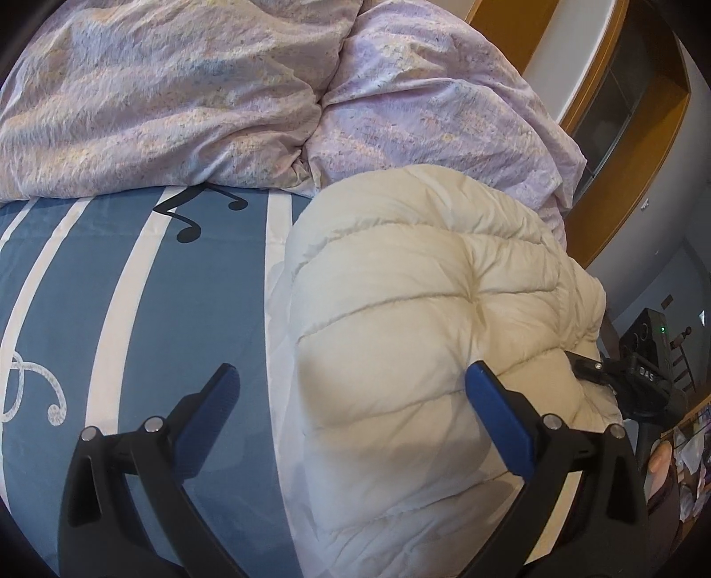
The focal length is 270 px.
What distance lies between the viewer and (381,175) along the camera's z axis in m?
0.177

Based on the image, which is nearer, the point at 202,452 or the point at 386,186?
the point at 202,452

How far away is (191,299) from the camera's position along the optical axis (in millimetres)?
184

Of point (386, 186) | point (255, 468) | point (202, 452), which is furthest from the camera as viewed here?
point (386, 186)

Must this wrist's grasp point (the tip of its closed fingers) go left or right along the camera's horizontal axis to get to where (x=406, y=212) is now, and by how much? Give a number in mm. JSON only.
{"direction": "right", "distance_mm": 33}

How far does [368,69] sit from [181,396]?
36.8 centimetres

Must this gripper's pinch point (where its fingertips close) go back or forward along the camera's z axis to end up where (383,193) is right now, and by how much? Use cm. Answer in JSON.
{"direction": "forward", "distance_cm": 3.5}

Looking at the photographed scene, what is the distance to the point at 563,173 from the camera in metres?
0.394

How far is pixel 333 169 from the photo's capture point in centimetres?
31.2

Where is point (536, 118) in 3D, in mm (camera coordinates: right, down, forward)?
(292, -275, 298)

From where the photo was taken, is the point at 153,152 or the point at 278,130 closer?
the point at 153,152

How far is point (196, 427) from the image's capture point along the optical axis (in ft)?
0.227

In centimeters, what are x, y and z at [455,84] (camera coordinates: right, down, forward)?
(12.4, -25.2, 24.6)

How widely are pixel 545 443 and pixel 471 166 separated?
0.349 meters

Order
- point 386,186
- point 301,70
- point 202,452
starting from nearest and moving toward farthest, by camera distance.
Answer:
point 202,452 → point 386,186 → point 301,70

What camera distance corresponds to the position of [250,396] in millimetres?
156

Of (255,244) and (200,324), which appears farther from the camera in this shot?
(255,244)

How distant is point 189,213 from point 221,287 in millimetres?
111

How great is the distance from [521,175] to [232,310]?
416 mm

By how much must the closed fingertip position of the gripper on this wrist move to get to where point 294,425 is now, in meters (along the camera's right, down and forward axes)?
(-0.037, 0.051, 0.024)

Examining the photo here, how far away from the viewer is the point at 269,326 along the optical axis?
19.5 centimetres

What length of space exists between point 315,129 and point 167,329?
11.28 inches

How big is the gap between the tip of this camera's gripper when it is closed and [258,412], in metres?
0.076

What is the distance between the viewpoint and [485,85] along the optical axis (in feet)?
0.885

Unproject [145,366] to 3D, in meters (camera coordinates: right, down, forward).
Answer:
(-0.140, 0.051, 0.137)

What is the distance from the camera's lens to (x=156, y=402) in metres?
0.127

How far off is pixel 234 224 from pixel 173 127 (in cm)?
13.7
